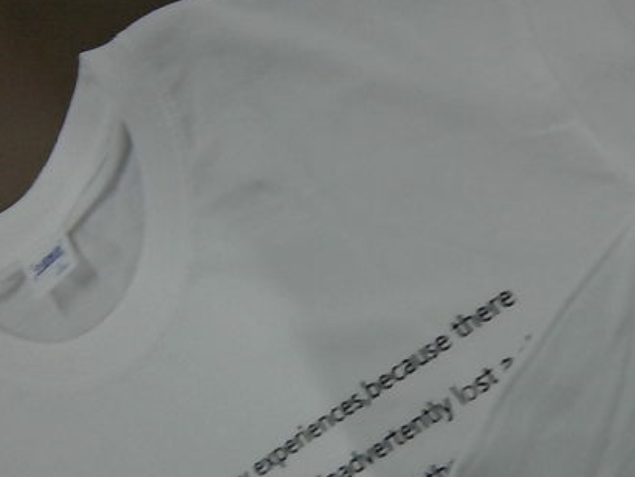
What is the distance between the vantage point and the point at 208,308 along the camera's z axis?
338 mm

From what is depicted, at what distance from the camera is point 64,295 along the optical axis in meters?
0.370

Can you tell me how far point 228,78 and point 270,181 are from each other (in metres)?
0.050

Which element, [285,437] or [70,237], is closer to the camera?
[285,437]

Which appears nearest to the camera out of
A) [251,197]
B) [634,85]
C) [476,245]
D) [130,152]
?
[634,85]

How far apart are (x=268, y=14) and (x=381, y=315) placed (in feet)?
0.452

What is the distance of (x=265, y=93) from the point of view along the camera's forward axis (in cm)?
31.5

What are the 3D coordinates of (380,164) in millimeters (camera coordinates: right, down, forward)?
(26, -31, 297)

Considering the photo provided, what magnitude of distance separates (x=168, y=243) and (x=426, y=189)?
0.128 meters

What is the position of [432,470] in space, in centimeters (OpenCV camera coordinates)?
(4.9, 9.8, 30.1)

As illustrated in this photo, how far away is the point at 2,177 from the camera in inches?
14.81

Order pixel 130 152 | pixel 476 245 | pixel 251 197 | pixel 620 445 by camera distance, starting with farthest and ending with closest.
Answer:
pixel 130 152 > pixel 251 197 > pixel 476 245 > pixel 620 445

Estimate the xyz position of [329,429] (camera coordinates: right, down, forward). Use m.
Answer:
(0.005, 0.084, 0.319)

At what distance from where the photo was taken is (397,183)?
0.967 ft

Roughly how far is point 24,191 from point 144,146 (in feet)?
0.245

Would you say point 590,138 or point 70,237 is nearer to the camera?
point 590,138

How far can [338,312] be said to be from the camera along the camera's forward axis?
0.311 meters

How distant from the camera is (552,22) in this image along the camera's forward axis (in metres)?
0.265

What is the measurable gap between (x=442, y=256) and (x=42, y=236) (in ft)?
0.664

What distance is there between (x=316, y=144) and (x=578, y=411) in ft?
0.516

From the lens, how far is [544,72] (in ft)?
0.880

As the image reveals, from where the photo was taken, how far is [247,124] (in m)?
0.320

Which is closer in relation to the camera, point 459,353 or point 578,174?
point 578,174
